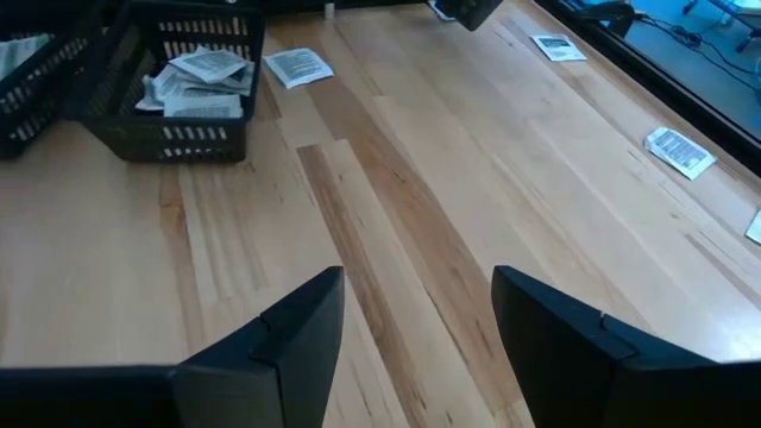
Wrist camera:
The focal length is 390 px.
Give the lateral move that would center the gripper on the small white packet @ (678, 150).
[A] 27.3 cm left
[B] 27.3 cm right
[B]
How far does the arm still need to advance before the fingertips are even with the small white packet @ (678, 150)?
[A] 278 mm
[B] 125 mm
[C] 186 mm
[A]
